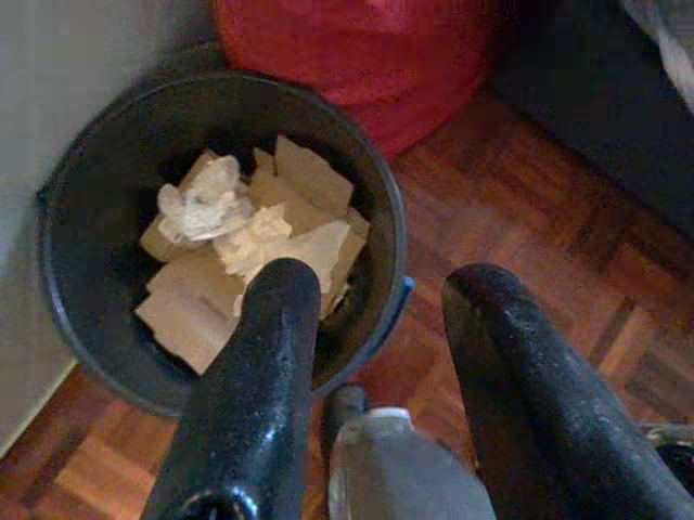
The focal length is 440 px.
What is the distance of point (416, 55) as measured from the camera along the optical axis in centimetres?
37.5

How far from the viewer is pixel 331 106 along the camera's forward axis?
0.383 m

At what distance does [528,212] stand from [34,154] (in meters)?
0.595

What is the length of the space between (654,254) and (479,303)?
70.6cm

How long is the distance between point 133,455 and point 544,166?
73.0 centimetres

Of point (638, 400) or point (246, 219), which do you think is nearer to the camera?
point (246, 219)

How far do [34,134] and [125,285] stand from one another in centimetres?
18.2

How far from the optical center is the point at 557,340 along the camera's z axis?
0.070 meters

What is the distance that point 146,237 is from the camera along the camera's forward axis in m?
0.482

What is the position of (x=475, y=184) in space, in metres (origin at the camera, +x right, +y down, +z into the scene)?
(0.188, -0.115, 0.642)

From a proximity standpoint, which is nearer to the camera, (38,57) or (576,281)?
(38,57)

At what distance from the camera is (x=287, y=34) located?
1.048 ft

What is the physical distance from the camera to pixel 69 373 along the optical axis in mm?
626

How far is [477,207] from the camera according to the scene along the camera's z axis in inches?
25.22

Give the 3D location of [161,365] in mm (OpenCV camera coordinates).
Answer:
(-189, 105, 439)

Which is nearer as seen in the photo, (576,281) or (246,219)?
(246,219)

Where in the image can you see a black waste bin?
[380, 206]

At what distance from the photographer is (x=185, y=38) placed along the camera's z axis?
0.392 m
